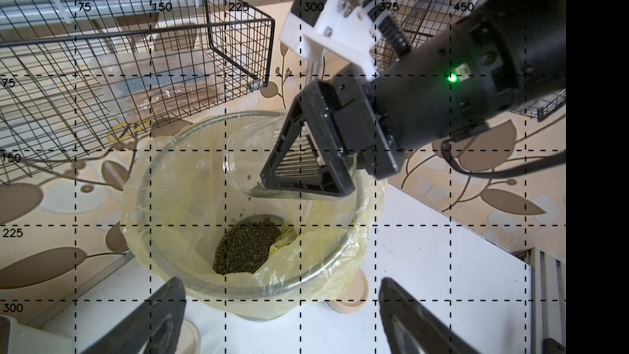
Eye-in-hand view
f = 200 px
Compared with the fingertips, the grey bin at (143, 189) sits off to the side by one hundred fifty-three millimetres left.
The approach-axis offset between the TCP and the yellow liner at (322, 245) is eighty-one millimetres.
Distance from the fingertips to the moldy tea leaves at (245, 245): three hundred seventy-four millimetres.
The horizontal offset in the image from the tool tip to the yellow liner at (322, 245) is thirty-nine millimetres right.
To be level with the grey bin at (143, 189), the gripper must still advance one hundred twenty-six millimetres.
